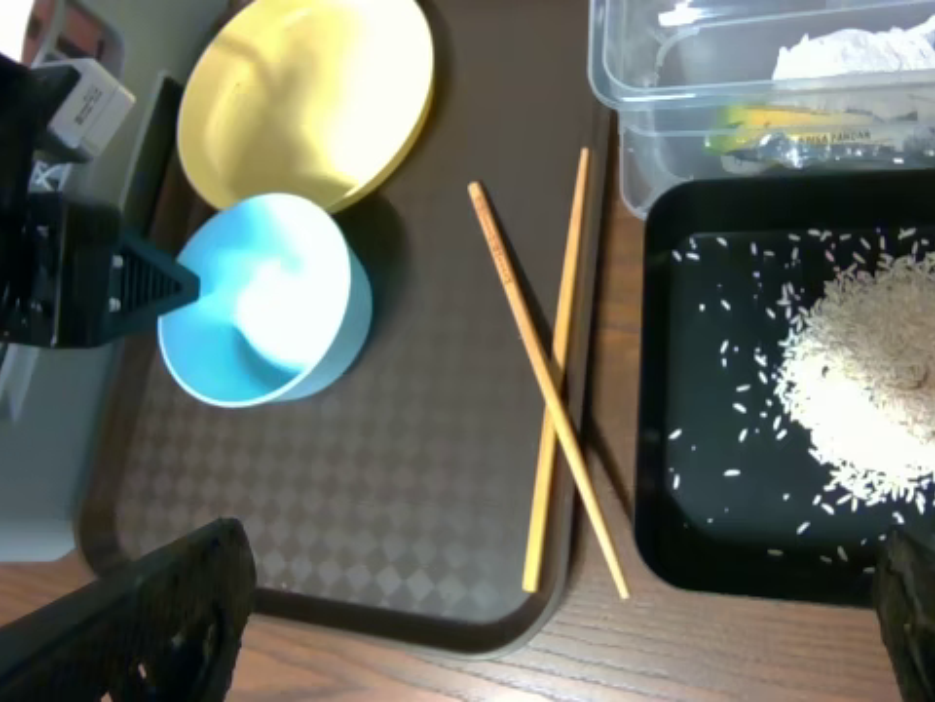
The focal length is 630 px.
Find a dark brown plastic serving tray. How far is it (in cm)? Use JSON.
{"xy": [373, 476], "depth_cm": 34.5}
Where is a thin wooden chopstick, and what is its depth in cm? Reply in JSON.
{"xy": [532, 342], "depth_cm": 33.2}
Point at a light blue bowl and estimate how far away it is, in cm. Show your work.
Position in the image: (260, 344)
Edges: (166, 366), (350, 252)
Size in the image = √((350 - 166)² + (366 - 252)²) = 216 px
Actual size ≈ 12.2 cm
Depth = focal length · actual size / size in the image = 630 · 12.2 / 216 = 35.6 cm
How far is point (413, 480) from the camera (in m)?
0.339
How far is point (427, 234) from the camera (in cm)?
37.4
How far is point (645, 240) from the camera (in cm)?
31.1
